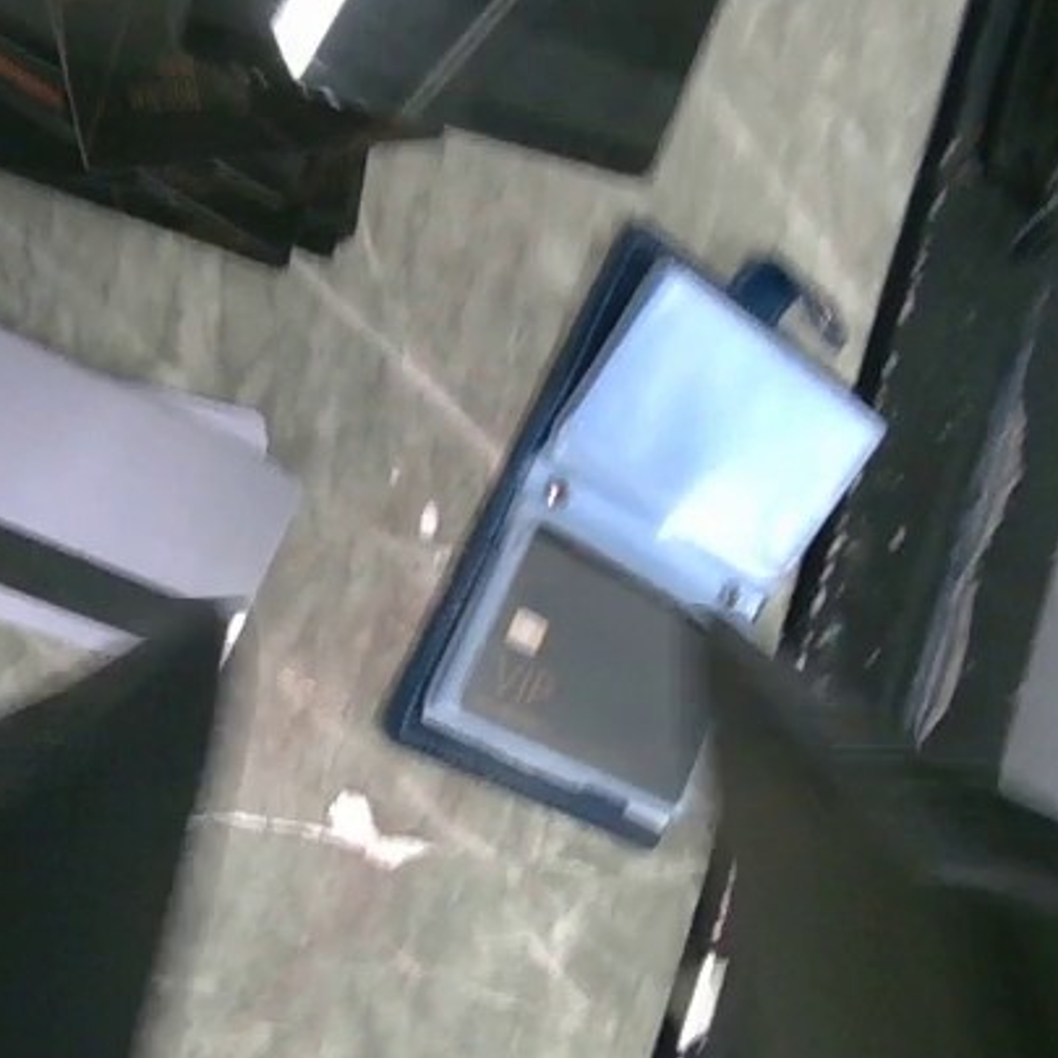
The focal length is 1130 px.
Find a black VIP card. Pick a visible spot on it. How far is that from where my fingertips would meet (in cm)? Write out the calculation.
Where the fingertips would meet: at (457, 633), depth ~ 14.9 cm
Black VIP card: at (578, 683), depth ~ 31.0 cm
Forward = object depth - fingertip depth = 31.0 - 14.9 = 16.1 cm
Right of the fingertips ~ 2.7 cm
Down from the fingertips ~ 3.3 cm
Distance = sqrt(forward**2 + right**2 + down**2) = sqrt(16.1**2 + 2.7**2 + 3.3**2) = 16.7 cm
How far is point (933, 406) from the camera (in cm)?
38.9
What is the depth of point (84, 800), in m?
0.11
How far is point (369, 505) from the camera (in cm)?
28.7
